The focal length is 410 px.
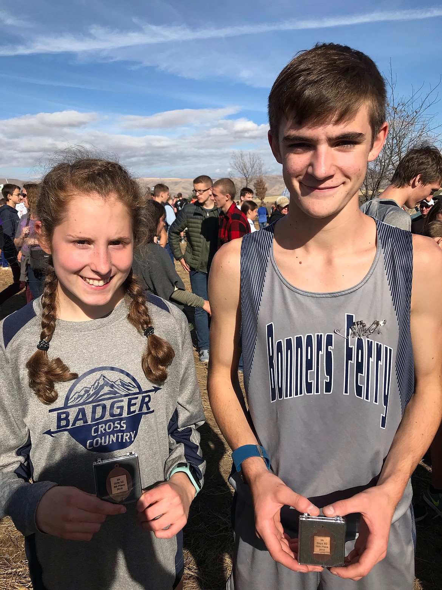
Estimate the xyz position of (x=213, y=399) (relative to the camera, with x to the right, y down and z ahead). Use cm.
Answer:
(-3, 44, 170)

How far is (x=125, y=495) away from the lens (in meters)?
1.39

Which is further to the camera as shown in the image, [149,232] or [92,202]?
[149,232]

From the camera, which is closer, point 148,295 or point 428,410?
point 428,410

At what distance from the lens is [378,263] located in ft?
4.91

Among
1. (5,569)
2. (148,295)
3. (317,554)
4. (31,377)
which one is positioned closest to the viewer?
(317,554)

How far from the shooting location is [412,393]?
1560 mm

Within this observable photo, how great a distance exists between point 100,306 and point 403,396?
49.0 inches

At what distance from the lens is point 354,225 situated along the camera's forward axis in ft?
5.09

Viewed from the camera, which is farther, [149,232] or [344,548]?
[149,232]

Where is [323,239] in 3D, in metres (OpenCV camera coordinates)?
(0.40, -0.22, 1.58)

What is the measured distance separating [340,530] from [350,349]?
0.59 m

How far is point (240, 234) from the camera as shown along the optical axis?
5980 mm

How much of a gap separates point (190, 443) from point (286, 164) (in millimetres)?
1203

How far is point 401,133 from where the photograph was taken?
407 inches

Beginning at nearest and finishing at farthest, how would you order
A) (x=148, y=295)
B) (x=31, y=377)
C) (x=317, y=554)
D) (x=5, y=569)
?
(x=317, y=554)
(x=31, y=377)
(x=148, y=295)
(x=5, y=569)

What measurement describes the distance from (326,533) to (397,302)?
0.80 meters

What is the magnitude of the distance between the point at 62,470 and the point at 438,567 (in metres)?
2.98

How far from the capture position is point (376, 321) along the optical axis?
4.83ft

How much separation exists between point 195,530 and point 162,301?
7.96 feet

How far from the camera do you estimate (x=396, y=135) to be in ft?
33.7

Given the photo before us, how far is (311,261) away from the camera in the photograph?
158cm

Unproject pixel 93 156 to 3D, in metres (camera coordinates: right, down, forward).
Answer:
(-0.58, -0.63, 1.85)
